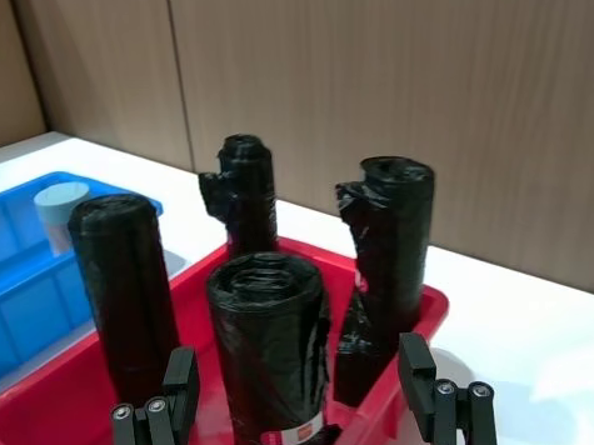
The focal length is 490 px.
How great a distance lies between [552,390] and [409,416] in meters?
0.104

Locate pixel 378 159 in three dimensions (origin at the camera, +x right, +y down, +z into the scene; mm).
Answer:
(49, -38, 296)

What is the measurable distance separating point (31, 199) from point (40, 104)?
441 mm

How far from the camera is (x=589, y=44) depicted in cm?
35.5

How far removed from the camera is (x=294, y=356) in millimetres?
193

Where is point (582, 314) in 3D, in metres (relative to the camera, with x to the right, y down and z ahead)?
(0.235, 0.076, 0.411)

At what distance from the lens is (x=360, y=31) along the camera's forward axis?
1.507 feet

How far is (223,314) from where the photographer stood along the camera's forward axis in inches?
7.32

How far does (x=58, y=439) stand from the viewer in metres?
0.293

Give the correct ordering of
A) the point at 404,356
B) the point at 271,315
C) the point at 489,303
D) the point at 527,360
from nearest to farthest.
the point at 404,356 → the point at 271,315 → the point at 527,360 → the point at 489,303

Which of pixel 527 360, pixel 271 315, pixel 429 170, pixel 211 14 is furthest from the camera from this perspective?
pixel 211 14

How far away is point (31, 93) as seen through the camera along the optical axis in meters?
0.852

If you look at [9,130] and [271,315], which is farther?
[9,130]

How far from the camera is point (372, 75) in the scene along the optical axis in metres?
0.472

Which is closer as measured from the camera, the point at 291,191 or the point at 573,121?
the point at 573,121

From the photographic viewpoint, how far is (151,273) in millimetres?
263

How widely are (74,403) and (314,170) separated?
355 mm

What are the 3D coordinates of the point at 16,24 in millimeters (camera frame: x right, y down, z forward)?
(-474, -335, 803)

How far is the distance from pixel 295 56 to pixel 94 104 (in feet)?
1.391

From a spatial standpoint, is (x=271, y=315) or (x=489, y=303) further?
(x=489, y=303)

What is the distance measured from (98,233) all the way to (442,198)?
0.341 meters

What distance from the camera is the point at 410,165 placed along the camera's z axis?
28.9 cm

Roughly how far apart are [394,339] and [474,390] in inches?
6.77
